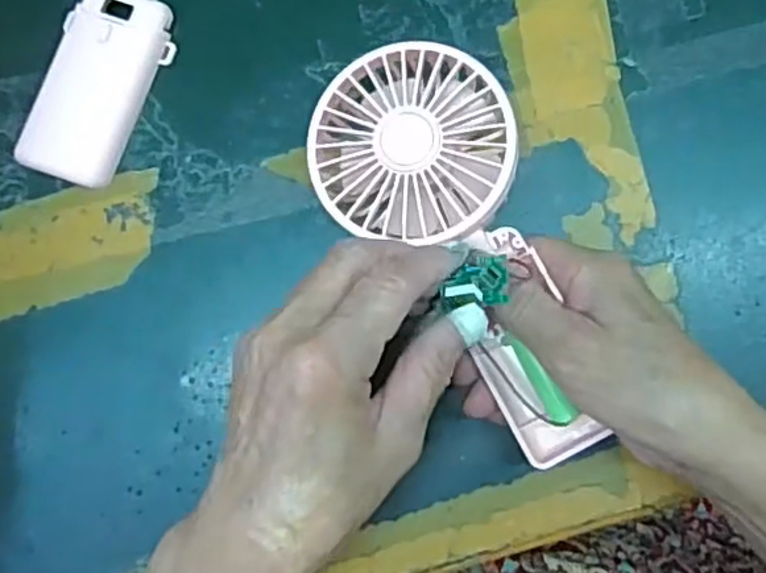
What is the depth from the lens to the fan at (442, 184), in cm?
31.0
